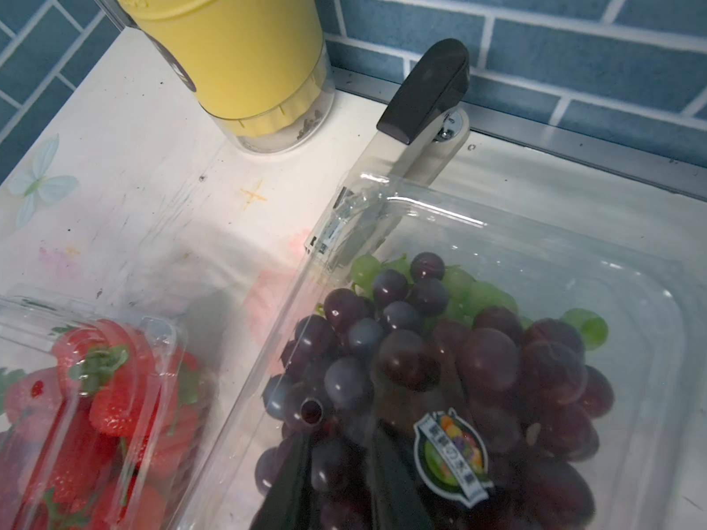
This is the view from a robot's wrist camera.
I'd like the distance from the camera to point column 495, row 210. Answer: 212 mm
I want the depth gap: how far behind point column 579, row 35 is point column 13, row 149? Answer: 181 mm
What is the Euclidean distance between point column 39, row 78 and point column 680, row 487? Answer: 692 mm
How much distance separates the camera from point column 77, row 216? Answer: 290 mm
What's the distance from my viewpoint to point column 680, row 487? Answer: 150 mm
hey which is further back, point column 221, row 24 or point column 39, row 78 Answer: point column 39, row 78
